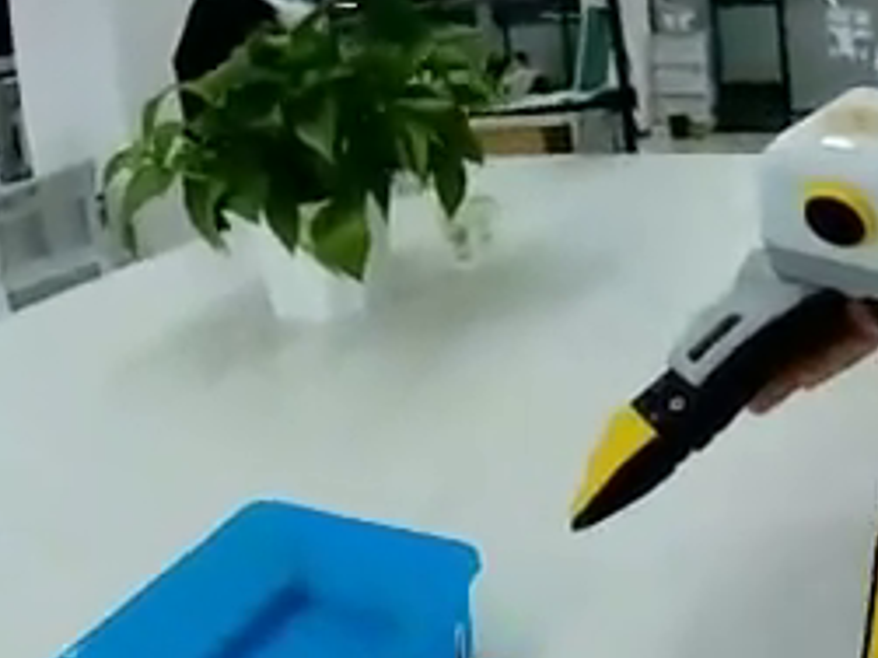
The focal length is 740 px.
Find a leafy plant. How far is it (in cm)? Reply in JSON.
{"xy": [351, 103], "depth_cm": 61.6}
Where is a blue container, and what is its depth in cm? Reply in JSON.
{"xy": [295, 610], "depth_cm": 33.6}
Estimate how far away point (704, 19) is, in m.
5.245
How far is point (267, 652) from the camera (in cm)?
31.0
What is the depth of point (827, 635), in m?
0.275
